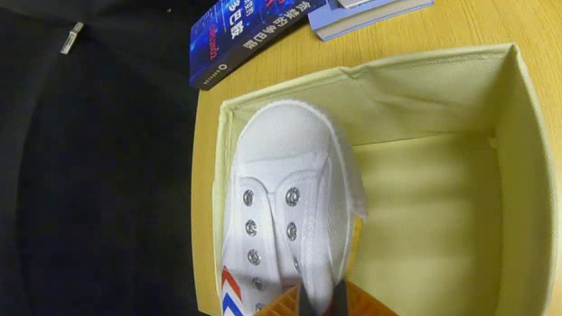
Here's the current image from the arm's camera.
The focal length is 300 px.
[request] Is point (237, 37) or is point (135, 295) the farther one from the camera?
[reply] point (135, 295)
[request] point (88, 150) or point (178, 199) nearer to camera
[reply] point (88, 150)
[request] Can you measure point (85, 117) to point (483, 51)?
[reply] 84.3 cm
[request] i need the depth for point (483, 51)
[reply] 11.6 cm
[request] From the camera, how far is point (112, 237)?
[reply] 66.3 cm
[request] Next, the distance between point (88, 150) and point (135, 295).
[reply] 45.2 cm
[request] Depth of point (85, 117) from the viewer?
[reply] 66.7 cm
